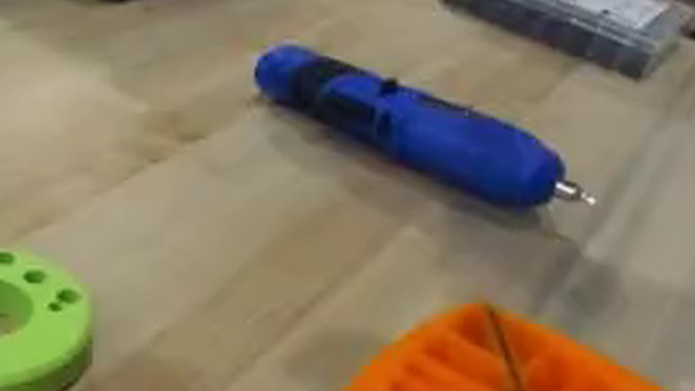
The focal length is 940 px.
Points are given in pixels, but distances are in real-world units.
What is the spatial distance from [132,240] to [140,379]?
10.2 cm

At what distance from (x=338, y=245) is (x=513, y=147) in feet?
0.400

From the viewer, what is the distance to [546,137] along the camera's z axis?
67.7 centimetres

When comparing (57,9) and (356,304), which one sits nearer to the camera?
(356,304)

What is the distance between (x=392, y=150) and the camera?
58.7 cm

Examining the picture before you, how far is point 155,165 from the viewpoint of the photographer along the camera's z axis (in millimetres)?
538

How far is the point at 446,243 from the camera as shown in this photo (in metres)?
0.535

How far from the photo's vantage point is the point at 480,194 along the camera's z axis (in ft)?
1.870

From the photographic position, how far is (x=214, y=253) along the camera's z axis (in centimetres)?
47.7

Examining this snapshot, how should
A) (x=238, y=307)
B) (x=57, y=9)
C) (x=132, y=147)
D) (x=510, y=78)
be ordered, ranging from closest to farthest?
(x=238, y=307) < (x=132, y=147) < (x=57, y=9) < (x=510, y=78)

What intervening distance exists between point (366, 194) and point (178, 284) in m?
0.150

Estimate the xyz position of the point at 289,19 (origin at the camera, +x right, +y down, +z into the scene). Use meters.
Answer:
(-0.047, -0.138, 0.764)

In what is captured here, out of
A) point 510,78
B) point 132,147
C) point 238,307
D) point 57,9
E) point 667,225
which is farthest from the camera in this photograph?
point 510,78

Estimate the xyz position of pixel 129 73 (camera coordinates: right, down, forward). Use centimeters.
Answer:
(-14.6, -8.1, 62.9)

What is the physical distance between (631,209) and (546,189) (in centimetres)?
8.7

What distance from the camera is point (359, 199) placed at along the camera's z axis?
553mm

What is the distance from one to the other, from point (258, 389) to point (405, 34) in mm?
449

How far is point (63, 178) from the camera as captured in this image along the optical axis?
505 mm

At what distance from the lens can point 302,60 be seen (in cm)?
61.4

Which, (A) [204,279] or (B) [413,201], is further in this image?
(B) [413,201]

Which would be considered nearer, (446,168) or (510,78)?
(446,168)

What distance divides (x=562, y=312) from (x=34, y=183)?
0.948 ft

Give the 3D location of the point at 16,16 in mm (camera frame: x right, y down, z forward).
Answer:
(-235, -127, 666)
